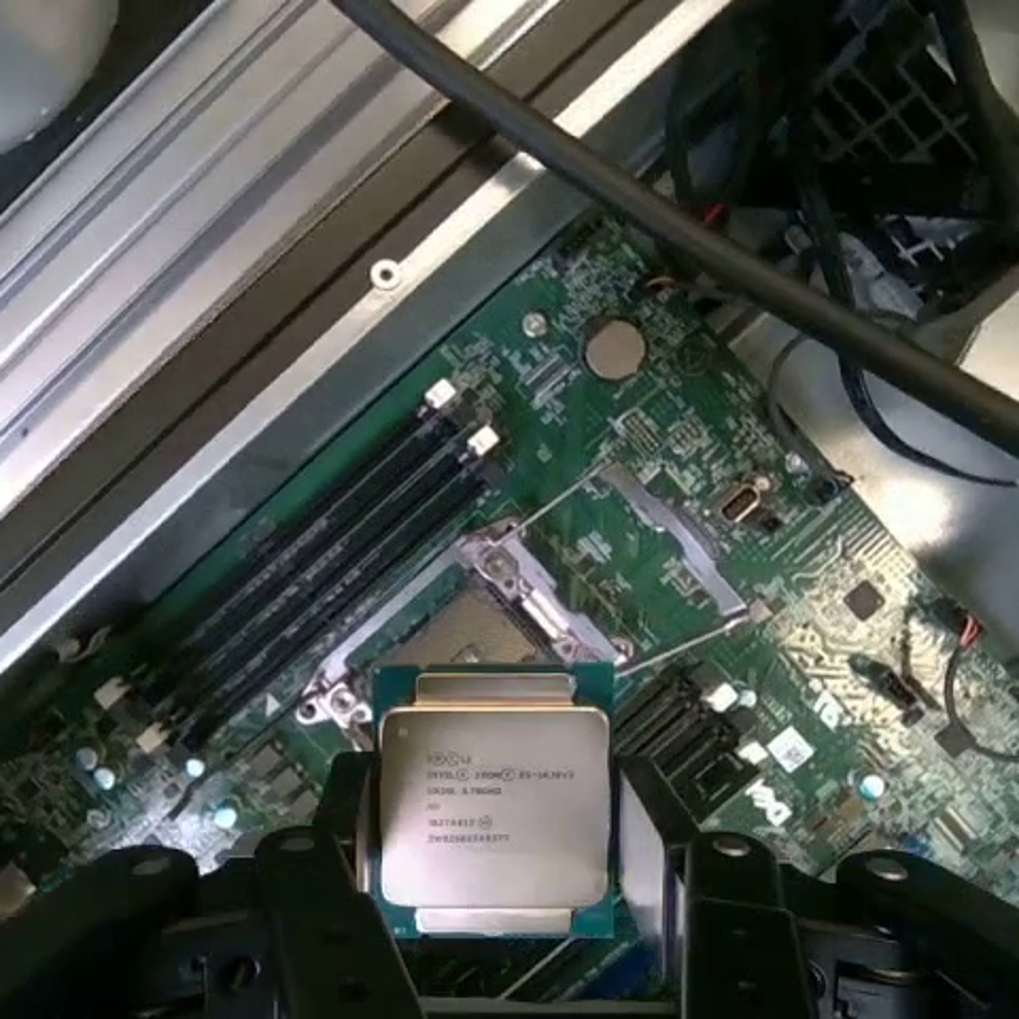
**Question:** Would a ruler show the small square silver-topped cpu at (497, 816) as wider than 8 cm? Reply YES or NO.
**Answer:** NO

